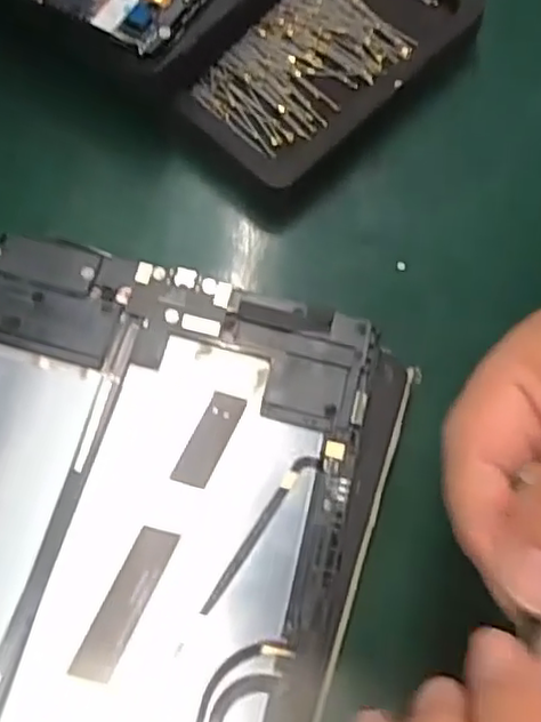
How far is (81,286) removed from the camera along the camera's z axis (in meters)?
0.269

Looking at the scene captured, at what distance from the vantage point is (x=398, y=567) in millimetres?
276

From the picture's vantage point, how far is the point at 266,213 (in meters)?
0.317

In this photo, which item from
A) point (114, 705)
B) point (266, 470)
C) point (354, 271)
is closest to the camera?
point (114, 705)

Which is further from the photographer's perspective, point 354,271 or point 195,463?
point 354,271

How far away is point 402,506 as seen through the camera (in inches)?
11.13

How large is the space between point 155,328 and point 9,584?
0.094 meters

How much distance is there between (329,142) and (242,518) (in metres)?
0.162

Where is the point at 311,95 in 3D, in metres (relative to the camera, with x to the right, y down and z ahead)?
(0.019, -0.121, 0.320)

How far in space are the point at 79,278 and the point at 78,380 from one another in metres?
0.038

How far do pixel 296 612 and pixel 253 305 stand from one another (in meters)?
0.103

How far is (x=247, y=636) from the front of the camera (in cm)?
24.0

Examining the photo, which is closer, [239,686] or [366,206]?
[239,686]

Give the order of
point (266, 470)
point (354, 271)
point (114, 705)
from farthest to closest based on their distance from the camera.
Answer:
1. point (354, 271)
2. point (266, 470)
3. point (114, 705)

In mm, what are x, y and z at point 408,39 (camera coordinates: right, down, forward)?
(66, -154, 332)

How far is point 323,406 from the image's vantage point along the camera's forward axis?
0.864 ft

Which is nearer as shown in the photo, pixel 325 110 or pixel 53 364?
pixel 53 364

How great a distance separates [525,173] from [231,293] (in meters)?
0.156

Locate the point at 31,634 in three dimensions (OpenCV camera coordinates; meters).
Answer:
(-0.073, 0.082, 0.237)

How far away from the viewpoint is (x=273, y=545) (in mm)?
249

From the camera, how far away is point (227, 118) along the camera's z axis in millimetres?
314

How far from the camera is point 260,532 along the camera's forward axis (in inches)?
9.85
